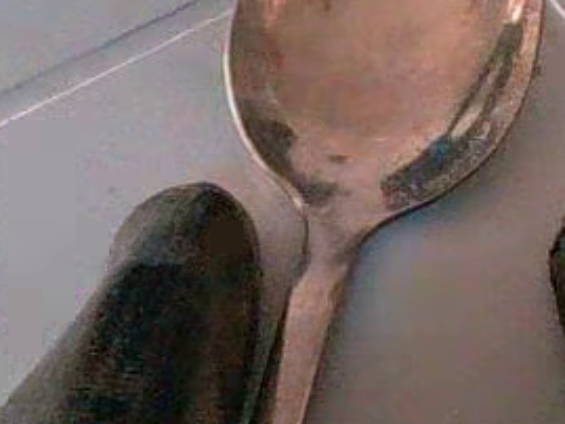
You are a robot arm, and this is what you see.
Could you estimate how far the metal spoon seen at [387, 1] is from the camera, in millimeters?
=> Approx. 117 millimeters
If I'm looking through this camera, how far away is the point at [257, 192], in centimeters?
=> Approx. 11.4 centimeters
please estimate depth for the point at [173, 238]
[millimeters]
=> Approx. 91 millimeters
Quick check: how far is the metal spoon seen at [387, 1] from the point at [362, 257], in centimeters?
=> Approx. 3.7 centimeters
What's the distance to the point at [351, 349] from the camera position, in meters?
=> Approx. 0.100 meters
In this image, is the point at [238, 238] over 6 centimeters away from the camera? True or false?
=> True
